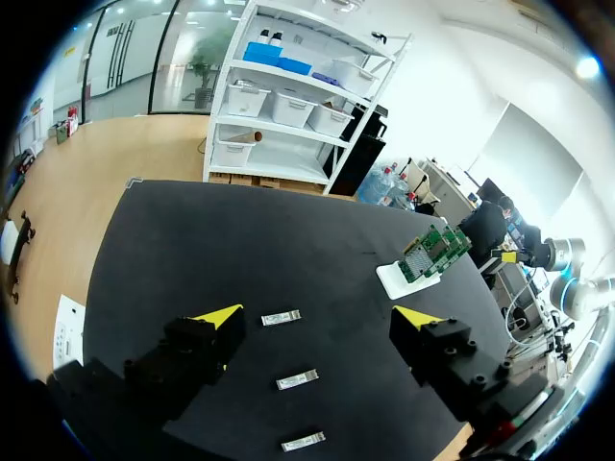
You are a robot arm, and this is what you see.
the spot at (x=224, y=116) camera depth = 42.5 in
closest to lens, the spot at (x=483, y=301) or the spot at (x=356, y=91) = the spot at (x=483, y=301)
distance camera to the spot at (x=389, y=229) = 22.0 in
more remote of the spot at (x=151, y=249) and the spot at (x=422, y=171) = the spot at (x=422, y=171)
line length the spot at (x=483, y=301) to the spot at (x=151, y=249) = 37.5 in
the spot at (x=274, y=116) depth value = 48.8 in
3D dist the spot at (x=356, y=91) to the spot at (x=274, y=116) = 26.4 in
